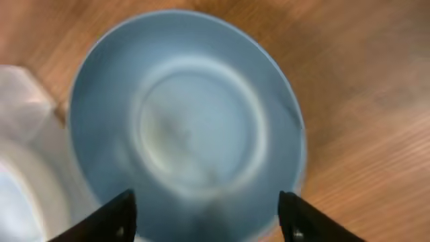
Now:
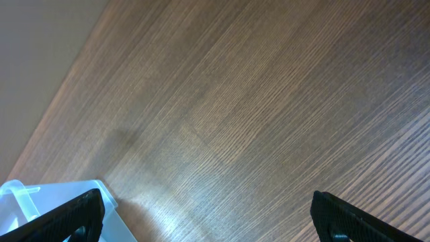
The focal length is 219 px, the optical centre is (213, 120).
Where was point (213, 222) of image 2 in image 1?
[203, 147]
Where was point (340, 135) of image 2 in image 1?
out of view
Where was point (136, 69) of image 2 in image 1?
out of view
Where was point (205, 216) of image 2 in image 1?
[192, 138]
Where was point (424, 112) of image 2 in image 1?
out of view
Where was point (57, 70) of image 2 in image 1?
out of view
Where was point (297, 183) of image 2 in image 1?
[346, 104]
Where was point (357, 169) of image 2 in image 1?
out of view
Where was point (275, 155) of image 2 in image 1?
[323, 58]
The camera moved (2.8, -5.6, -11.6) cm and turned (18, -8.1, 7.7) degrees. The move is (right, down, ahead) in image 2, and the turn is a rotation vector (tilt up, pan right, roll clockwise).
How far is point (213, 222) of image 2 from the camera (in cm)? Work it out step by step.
Same point in image 1: (203, 147)
Lens distortion: small
With the camera's turn undone = (203, 147) rotated by (-18, 8.1, -7.7) degrees = (244, 222)
Shift in x = 244 - 213 = 31 px
Pixels from centre = 244 - 213 = 31 px
Depth = (focal length × move right - pixels from centre × move ahead) / shift = (219 × 2.8 - 31 × (-11.6)) / 31 = (613.2 - (-359.6)) / 31 = 972.8 / 31 = 31.4 cm
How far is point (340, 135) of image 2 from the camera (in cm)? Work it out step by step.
Same point in image 1: out of view, so can't triangulate
Estimated depth ≈ 26.2 cm
